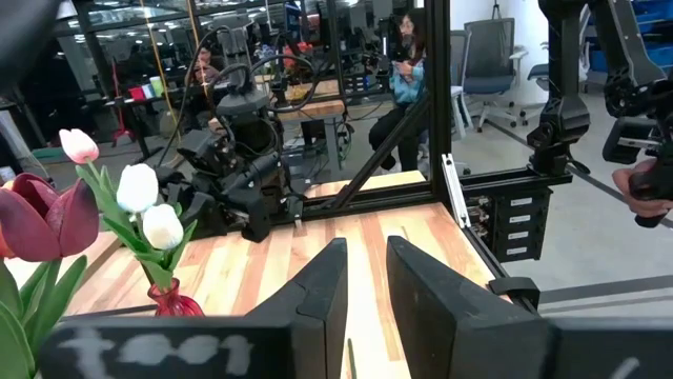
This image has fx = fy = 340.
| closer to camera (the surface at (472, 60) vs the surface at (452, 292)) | The surface at (452, 292). |
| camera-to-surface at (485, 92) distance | 3.3 m. |
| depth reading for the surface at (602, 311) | 1.5 m. |
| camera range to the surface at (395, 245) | 0.1 m. |
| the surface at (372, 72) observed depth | 2.4 m. |
